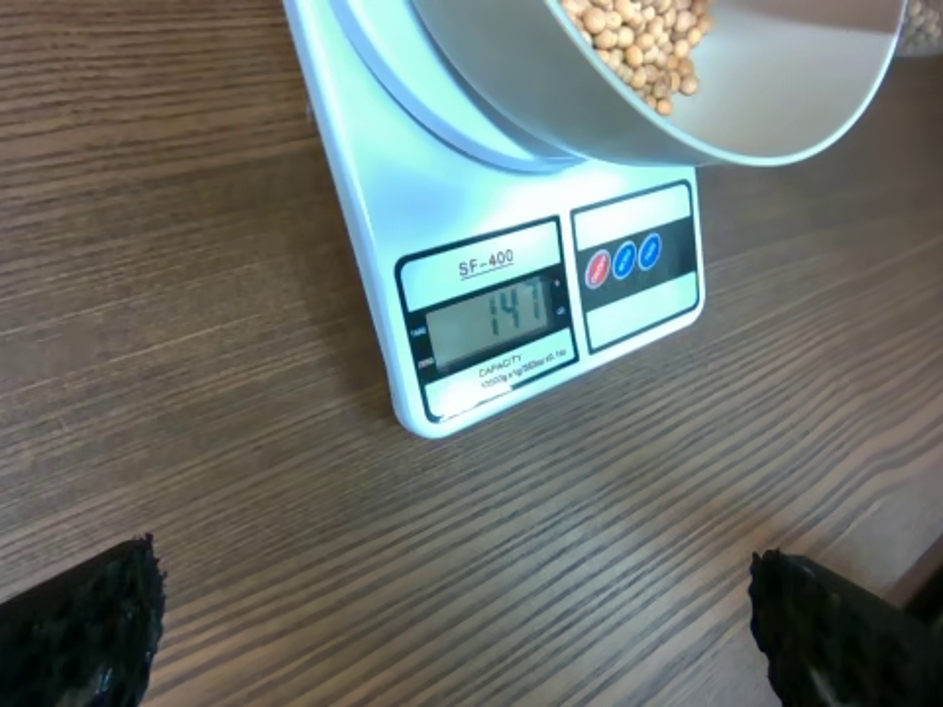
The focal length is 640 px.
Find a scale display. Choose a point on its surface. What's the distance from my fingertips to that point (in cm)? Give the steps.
Where the fingertips would meet: at (467, 580), depth ≈ 9.5 cm
Scale display: at (496, 317), depth ≈ 21.5 cm
Ahead = object depth - fingertip depth = 21.5 - 9.5 = 12.0 cm
Right of the fingertips ≈ 0.8 cm
Down from the fingertips ≈ -4.6 cm
Straight-line distance = √(ahead² + right² + down²) = √(12.0² + 0.8² + (-4.6)²) = 12.9 cm
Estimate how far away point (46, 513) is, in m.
0.166
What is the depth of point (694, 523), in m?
0.303
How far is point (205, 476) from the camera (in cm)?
18.6
